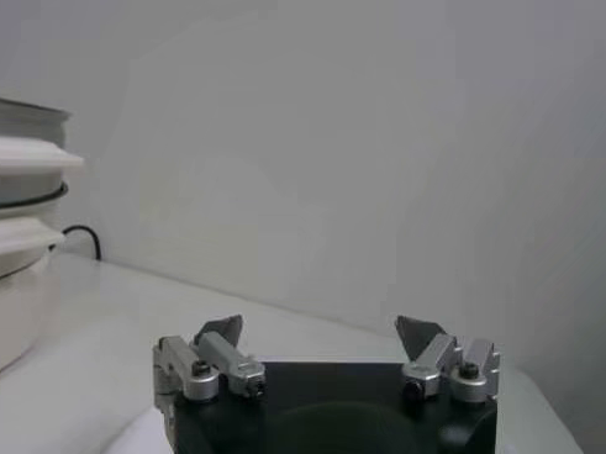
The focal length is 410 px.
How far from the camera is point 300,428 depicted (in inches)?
4.98

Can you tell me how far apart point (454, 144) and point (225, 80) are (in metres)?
0.314

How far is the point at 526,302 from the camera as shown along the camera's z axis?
512mm

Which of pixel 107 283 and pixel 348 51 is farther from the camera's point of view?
pixel 107 283

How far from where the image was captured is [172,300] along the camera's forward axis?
54.0cm

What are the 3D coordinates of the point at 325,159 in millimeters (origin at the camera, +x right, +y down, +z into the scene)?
(29, -89, 536)

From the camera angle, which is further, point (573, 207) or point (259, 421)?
point (573, 207)

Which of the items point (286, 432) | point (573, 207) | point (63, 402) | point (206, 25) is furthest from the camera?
point (206, 25)

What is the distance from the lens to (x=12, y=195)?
0.298 meters

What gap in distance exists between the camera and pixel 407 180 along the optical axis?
20.41 inches

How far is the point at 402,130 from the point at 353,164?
0.246ft

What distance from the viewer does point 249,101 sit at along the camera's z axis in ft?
1.794

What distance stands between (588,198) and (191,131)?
515 millimetres

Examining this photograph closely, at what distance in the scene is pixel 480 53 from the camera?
47.7 centimetres

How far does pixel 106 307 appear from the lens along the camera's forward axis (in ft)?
1.602

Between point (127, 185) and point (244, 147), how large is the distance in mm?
195

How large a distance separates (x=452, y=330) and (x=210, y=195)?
0.381 meters

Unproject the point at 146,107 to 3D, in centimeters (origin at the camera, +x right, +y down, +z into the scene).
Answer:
(-22.7, -17.2, 58.2)

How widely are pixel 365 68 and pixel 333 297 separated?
30.6 centimetres

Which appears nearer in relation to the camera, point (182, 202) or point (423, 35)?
point (423, 35)

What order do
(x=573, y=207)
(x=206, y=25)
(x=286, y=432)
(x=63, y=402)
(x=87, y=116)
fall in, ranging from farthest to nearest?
(x=87, y=116) > (x=206, y=25) > (x=573, y=207) > (x=63, y=402) > (x=286, y=432)

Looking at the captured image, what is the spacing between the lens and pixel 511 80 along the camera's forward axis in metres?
0.474

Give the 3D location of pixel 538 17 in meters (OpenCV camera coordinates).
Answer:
(0.268, -0.238, 0.457)
